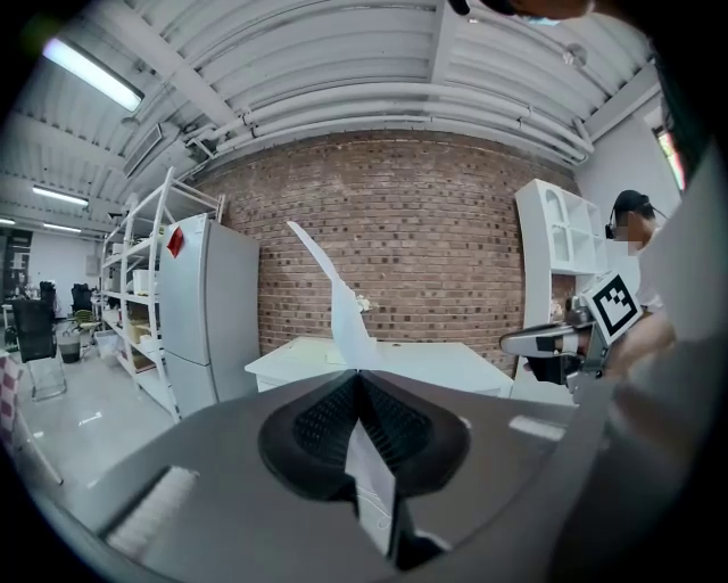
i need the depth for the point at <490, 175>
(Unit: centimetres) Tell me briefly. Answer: The estimated depth of the point at <490, 175> from the camera is 113.4 cm.
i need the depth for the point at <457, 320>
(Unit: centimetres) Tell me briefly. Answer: The estimated depth of the point at <457, 320> from the camera is 116.5 cm.
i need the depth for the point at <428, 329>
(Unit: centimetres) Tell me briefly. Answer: The estimated depth of the point at <428, 329> from the camera is 118.7 cm.
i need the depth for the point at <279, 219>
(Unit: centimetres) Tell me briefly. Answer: The estimated depth of the point at <279, 219> from the camera is 131.2 cm.
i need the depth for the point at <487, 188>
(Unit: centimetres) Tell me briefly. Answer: The estimated depth of the point at <487, 188> from the camera is 113.9 cm.
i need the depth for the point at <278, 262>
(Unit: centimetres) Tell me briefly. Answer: The estimated depth of the point at <278, 262> from the camera is 130.9 cm.
